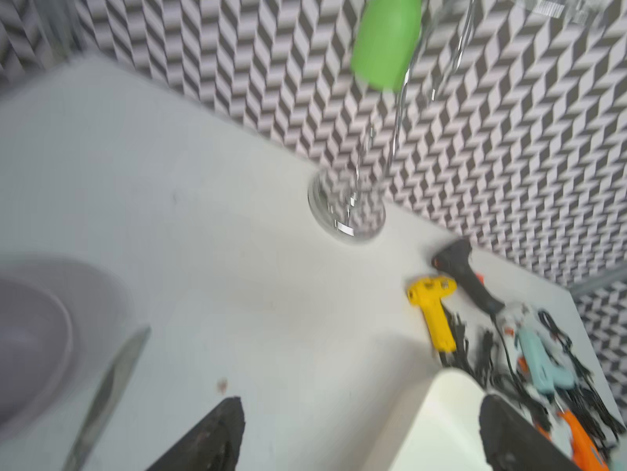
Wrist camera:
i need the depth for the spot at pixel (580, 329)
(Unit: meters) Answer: Depth: 0.61 m.
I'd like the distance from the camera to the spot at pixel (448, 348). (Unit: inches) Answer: The depth is 15 in.
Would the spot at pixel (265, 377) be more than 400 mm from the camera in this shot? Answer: nope
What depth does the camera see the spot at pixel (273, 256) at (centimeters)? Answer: Estimated at 39 cm.
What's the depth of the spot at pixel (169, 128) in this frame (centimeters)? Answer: Depth: 46 cm.
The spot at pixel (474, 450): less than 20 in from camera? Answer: yep
